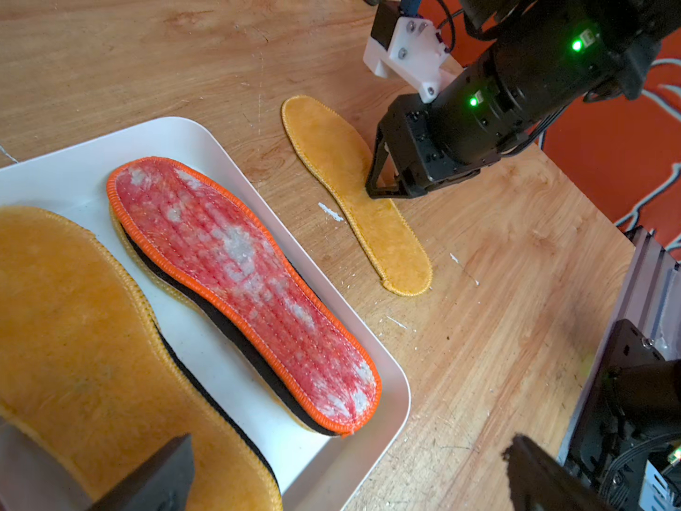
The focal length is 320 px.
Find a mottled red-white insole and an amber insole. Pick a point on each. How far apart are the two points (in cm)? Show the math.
Mottled red-white insole: at (241, 292), depth: about 21.2 cm
Amber insole: at (52, 330), depth: about 16.4 cm
Difference across the image: about 8.5 cm
Depth difference = 21.2 - 16.4 = 4.8 cm
Total distance = sqrt(difference across the image^2 + depth difference^2) = sqrt(8.5^2 + 4.8^2) = 9.8 cm
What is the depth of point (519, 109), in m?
0.202
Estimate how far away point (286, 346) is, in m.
0.210
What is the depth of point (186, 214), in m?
0.223
